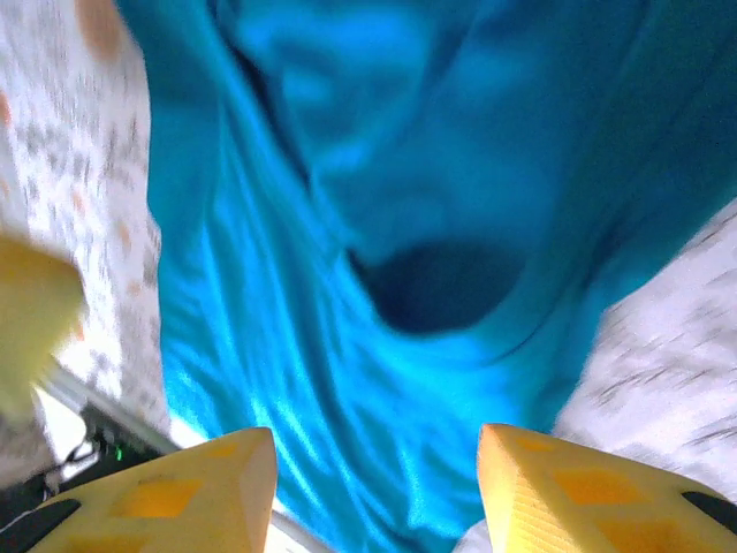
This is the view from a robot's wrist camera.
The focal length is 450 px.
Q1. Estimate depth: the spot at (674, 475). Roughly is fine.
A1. The spot at (674, 475) sits about 7 centimeters away.

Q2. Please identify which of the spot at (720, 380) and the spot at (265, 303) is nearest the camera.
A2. The spot at (720, 380).

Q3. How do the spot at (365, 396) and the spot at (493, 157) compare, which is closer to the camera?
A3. Going with the spot at (493, 157).

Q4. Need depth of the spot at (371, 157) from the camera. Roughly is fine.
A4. The spot at (371, 157) sits about 15 centimeters away.

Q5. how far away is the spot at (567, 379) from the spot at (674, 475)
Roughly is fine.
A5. Best guess: 7 centimeters.

